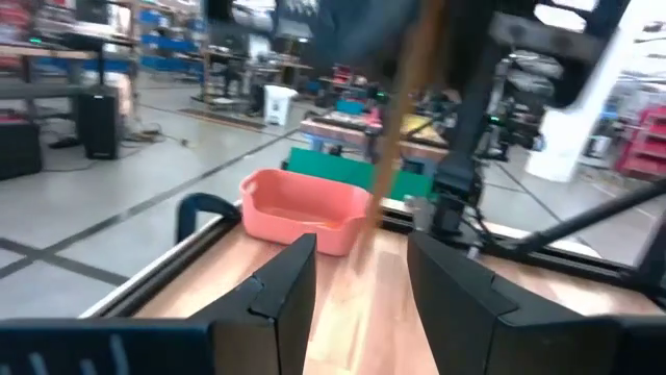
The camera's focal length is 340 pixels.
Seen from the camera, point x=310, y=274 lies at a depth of 85 millimetres.
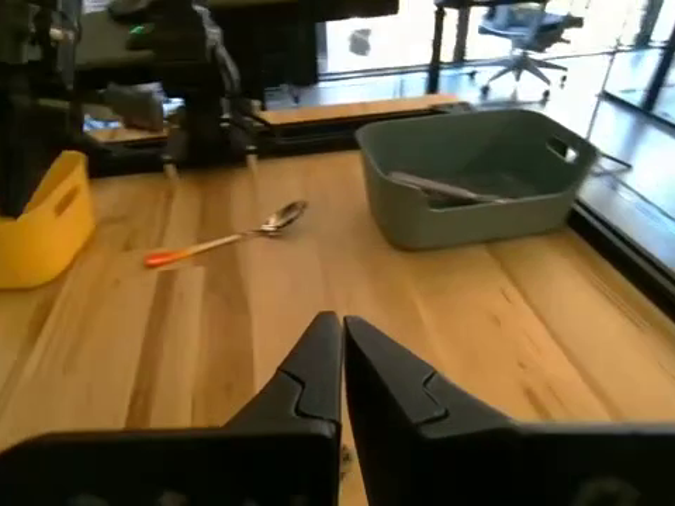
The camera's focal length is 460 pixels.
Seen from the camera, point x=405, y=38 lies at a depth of 3246 millimetres.
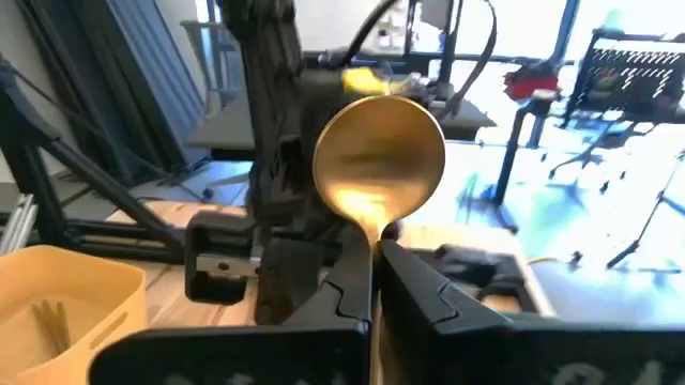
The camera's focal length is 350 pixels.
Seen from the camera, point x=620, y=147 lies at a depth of 2690 millimetres.
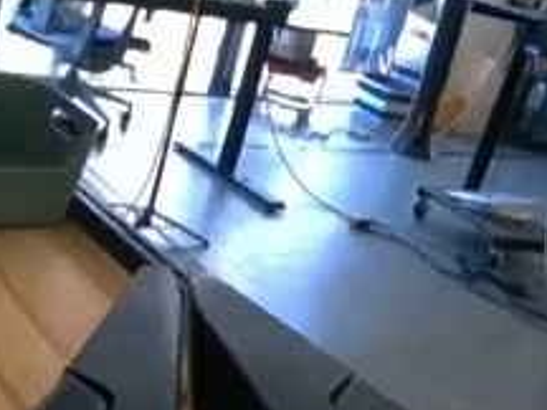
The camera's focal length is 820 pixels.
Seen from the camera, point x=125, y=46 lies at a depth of 3570 millimetres.
